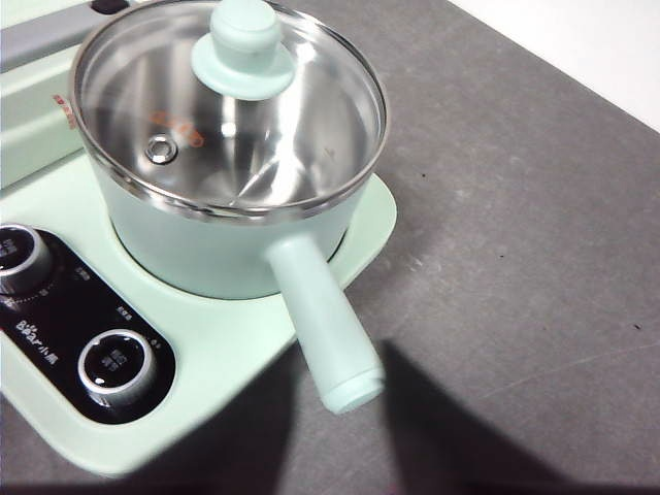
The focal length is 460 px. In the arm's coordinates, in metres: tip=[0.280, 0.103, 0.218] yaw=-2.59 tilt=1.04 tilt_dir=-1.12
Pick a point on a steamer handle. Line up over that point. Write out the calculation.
Steamer handle: at (323, 328)
Where the gripper would land: below the picture
Gap right in the picture ≈ 0.006 m
Gap up in the picture ≈ 0.047 m
Picture right, in the arm's axes = (cos(yaw), sin(yaw)) = (cos(-2.59), sin(-2.59)) = (-0.852, -0.524)
Picture up, in the arm's axes = (-sin(yaw), cos(yaw)) = (0.524, -0.852)
Move = gap right · picture right + gap up · picture up = 0.006 · (-0.852, -0.524) + 0.047 · (0.524, -0.852) = (0.020, -0.043) m
Goal = tip + move = (0.280, 0.103) + (0.020, -0.043) = (0.300, 0.060) m
Distance to move = √(0.020² + (-0.043)²) = 0.047 m
Lined up before the move (within 0.02 m)? 0.047 ≥ 0.02, so no
